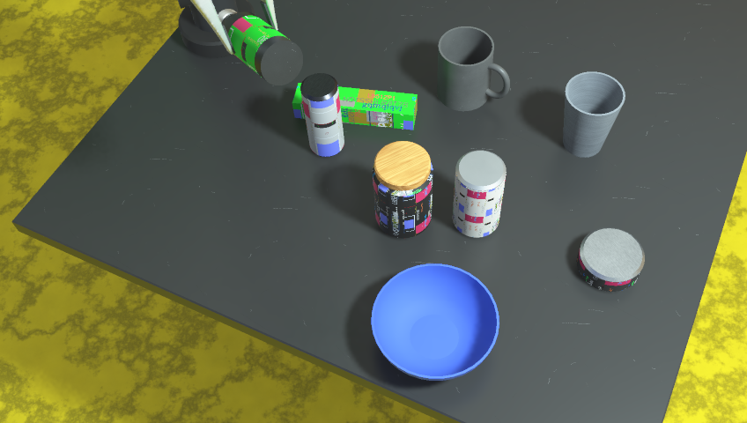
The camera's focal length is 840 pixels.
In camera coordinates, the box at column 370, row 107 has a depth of 127 cm.
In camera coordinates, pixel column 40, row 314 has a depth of 195 cm.
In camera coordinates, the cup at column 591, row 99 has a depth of 123 cm.
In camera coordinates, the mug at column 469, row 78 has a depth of 125 cm.
